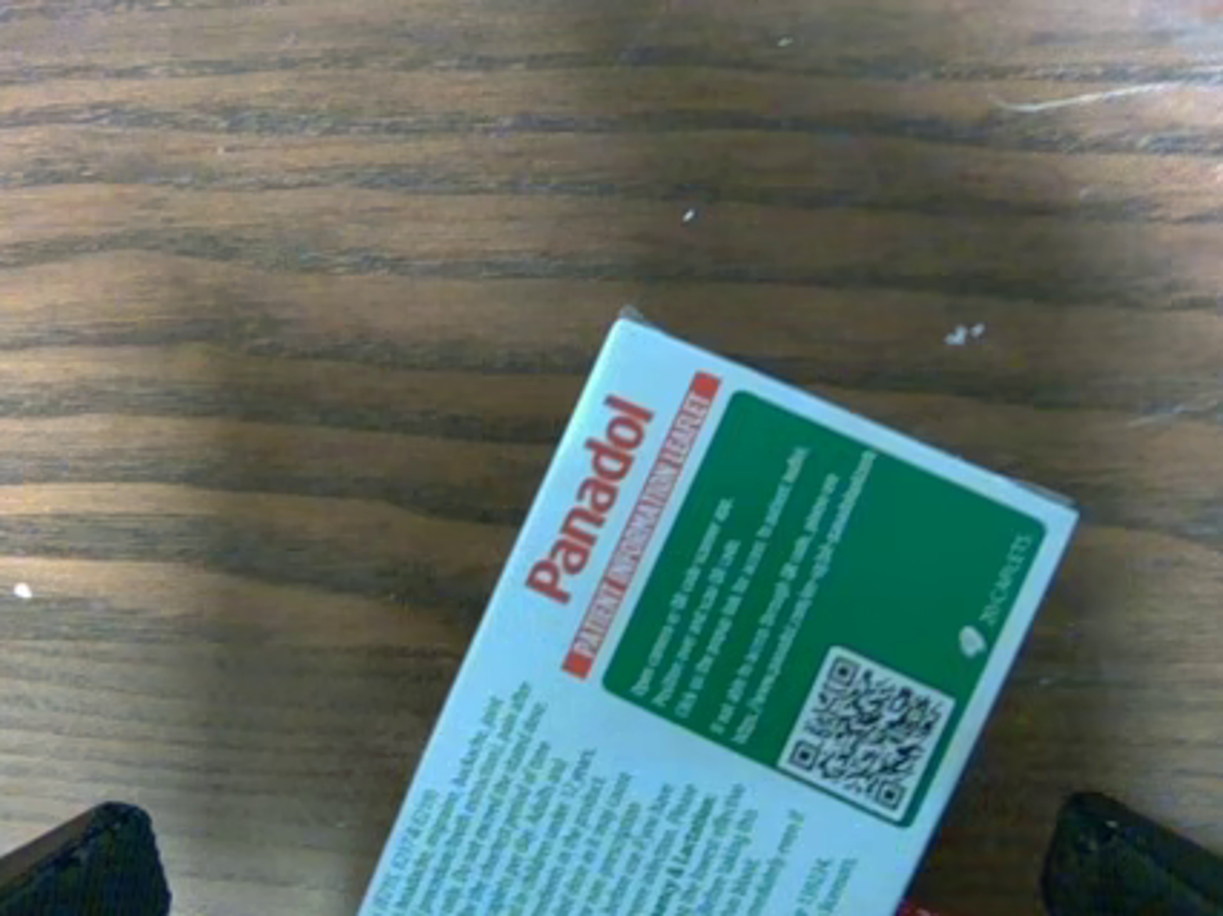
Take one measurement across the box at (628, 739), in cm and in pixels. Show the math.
Physical size: about 5.0 cm
Edges: (463, 669), (917, 862)
Apparent size = sqrt((917 - 463)^2 + (862 - 669)^2) = 493 px
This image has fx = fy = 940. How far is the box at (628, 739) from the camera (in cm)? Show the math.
Distance = focal length * physical size / apparent size = 940 * 5.0 / 493 = 9.5 cm
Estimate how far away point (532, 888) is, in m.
0.10
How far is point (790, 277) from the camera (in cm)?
12.2
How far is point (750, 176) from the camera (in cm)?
12.3
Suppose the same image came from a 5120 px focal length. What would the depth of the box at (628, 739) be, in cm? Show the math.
Distance = focal length * physical size / apparent size = 5120 * 5.0 / 493 = 51.9 cm
